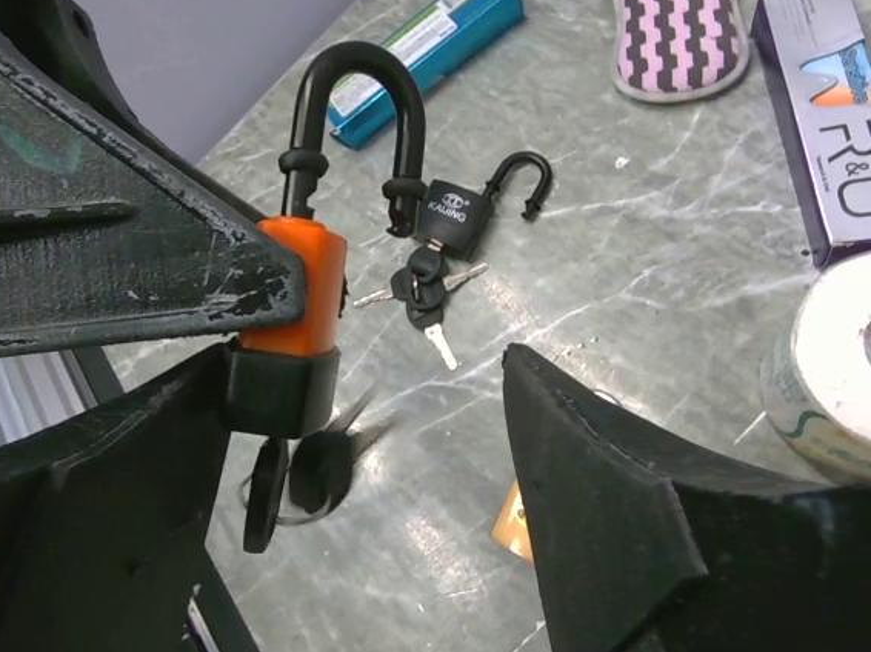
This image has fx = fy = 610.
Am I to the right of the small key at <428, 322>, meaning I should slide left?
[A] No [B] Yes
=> A
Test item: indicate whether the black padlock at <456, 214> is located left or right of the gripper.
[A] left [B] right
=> B
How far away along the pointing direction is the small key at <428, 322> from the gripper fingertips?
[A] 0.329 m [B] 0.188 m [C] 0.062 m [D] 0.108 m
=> B
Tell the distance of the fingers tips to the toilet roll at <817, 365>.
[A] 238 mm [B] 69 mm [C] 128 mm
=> A
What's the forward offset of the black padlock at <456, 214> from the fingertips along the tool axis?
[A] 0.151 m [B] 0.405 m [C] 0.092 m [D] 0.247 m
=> D
